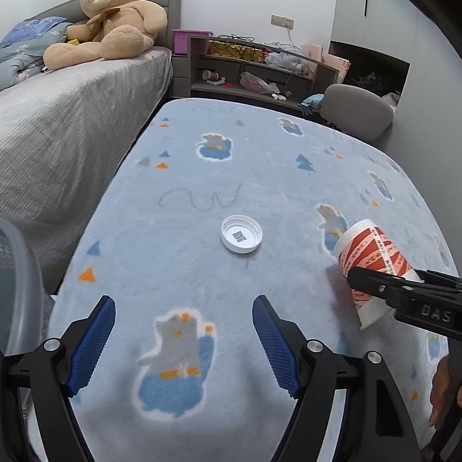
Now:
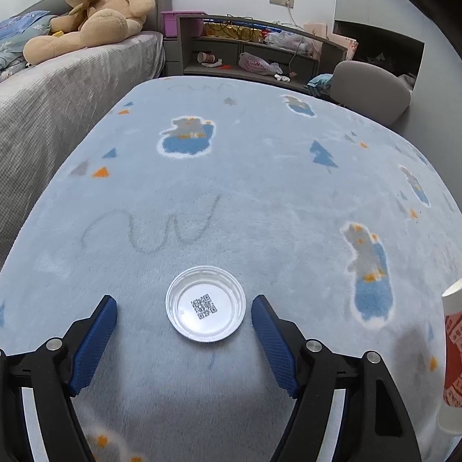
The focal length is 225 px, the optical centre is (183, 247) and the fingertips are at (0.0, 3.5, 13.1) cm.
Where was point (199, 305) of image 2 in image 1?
[236, 235]
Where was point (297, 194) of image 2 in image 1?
[287, 186]
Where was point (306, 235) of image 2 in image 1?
[293, 207]
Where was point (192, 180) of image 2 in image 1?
[223, 174]
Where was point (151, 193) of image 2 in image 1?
[199, 180]
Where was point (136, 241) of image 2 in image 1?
[196, 205]
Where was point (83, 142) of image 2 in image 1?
[138, 145]
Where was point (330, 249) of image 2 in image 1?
[308, 216]
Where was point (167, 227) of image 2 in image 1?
[213, 198]
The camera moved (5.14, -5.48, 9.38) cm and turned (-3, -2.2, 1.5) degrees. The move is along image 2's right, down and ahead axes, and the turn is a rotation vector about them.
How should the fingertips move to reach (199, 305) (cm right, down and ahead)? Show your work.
Same point in image 1: (236, 235)
Lens distortion: small
Without the rotation = (236, 235) rotated by (3, 2.2, -1.5) degrees = (245, 221)
Shift in y = 221 - 305 = -84 px
Pixels from centre = 221 - 247 = -26 px
Depth = (focal length * move down - pixels from centre * move ahead) / shift = (225 * (-5.48) - (-26) * 9.38) / (-84) = (-1233 - (-243.88)) / (-84) = -989.12 / (-84) = 11.8 cm
Right of the camera = (x - centre x) * depth / focal length = (199 - 183) * 11.8 / 225 = 0.8 cm
Down from the camera = (y - centre y) * depth / focal length = (305 - 247) * 11.8 / 225 = 3.0 cm
From the fingertips = (right, down, depth) - fingertips = (0.8, 3.0, 11.8) - (0.0, 3.5, 13.1) = (0.8, -0.5, -1.3) cm
Would the fingertips close on that exact spot? yes
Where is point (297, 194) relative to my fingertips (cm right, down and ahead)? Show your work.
Same point in image 1: (287, 186)
Lens distortion: too large to triangulate
Depth ~ 16.4 cm
Right of the camera ~ 9.3 cm
Down from the camera ~ -4.3 cm
From the fingertips = (right, down, depth) - fingertips = (9.3, -4.3, 16.4) - (0.0, 3.5, 13.1) = (9.3, -7.8, 3.3) cm
Would the fingertips close on that exact spot? no
